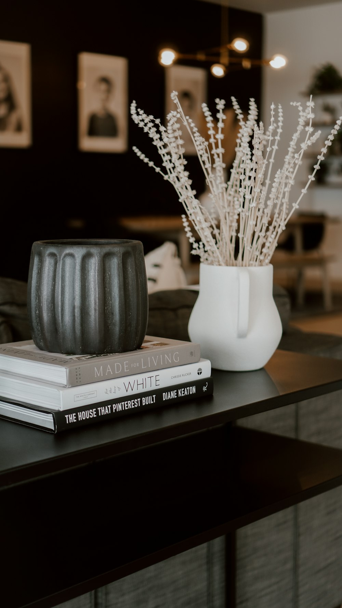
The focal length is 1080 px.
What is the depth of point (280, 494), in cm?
189.2
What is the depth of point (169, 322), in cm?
228.2
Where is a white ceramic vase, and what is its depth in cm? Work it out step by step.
Pixel: (236, 317)
Endpoints: (233, 267), (240, 370)
Size in the image = sqrt((240 - 233)^2 + (370 - 267)^2) = 103 px
True size: about 18.6 cm
Depth = focal length * true size / size in the image = 1080 * 18.6 / 103 = 195.0 cm
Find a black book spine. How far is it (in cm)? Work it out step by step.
Pixel: (132, 404)
Endpoints: (55, 422), (213, 385)
Size in the image = sqrt((213 - 55)^2 + (422 - 385)^2) = 162 px
True size: about 25.0 cm
Depth = focal length * true size / size in the image = 1080 * 25.0 / 162 = 166.7 cm
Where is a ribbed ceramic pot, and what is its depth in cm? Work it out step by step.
Pixel: (88, 296)
Endpoints: (27, 292), (147, 298)
Size in the image = sqrt((147 - 27)^2 + (298 - 292)^2) = 120 px
True size: about 18.9 cm
Depth = focal length * true size / size in the image = 1080 * 18.9 / 120 = 170.1 cm
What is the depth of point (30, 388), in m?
1.617
